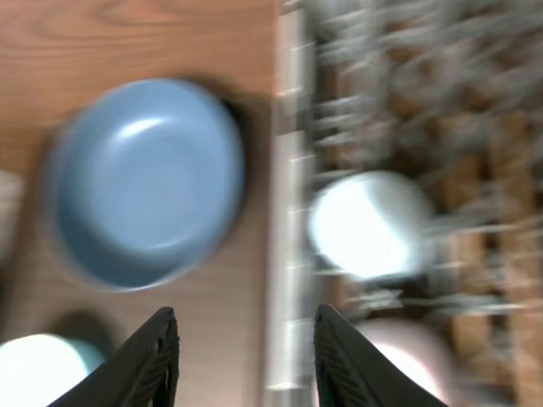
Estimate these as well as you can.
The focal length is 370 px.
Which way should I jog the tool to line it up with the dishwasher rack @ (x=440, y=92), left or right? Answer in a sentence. In this image, the dishwasher rack @ (x=440, y=92) sits on the gripper's right.
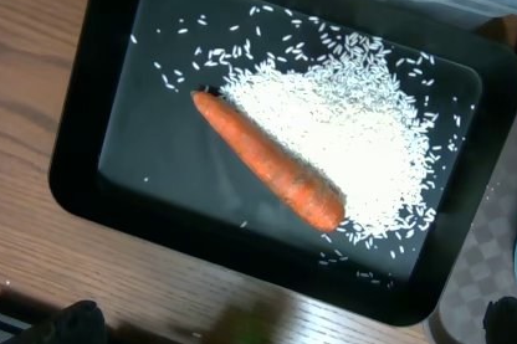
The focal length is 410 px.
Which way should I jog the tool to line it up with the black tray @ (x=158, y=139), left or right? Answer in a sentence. In this image, the black tray @ (x=158, y=139) sits on the gripper's left.
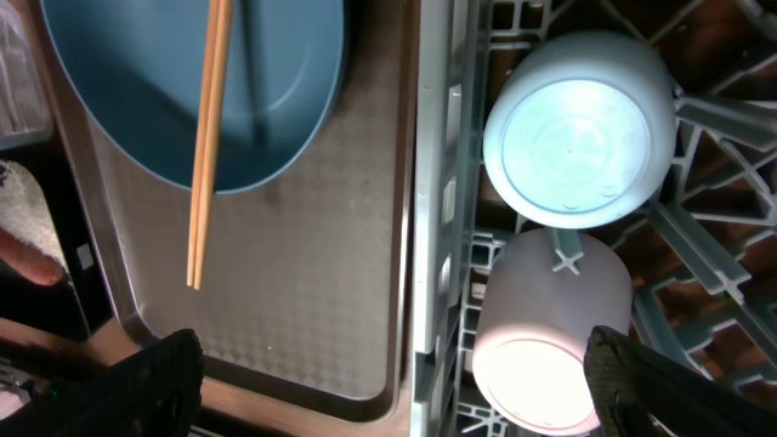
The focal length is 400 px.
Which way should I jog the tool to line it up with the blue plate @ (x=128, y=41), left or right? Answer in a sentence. In this image, the blue plate @ (x=128, y=41) sits on the gripper's left.
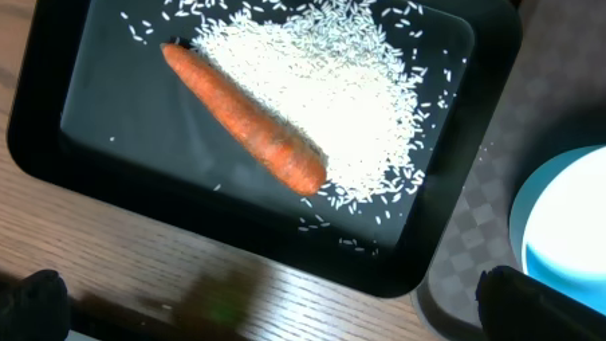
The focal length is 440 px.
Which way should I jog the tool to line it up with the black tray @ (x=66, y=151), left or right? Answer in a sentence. In this image, the black tray @ (x=66, y=151) sits on the gripper's left.
